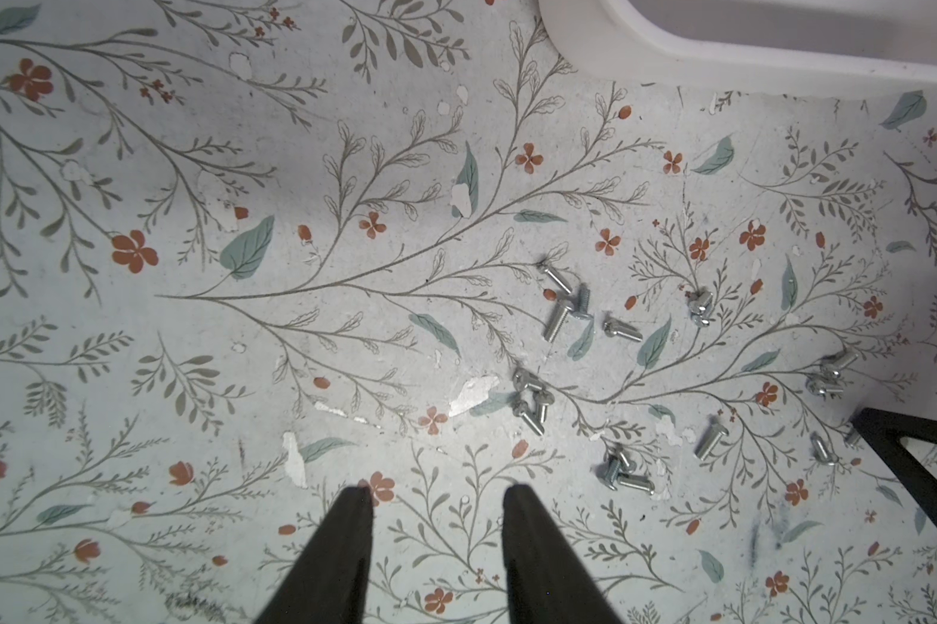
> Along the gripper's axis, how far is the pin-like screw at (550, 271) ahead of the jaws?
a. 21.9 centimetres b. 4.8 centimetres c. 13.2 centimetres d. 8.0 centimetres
c.
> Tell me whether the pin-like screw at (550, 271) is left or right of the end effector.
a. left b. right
b.
